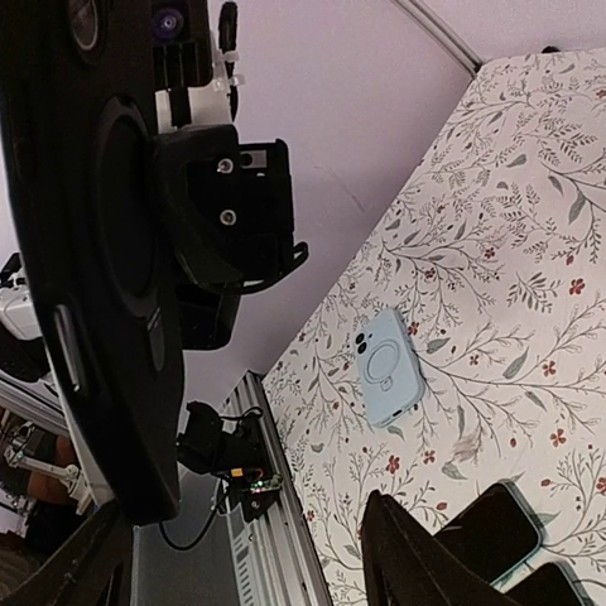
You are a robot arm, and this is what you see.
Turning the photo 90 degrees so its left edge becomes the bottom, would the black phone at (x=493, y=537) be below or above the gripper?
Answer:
above
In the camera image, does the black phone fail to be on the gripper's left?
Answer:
yes
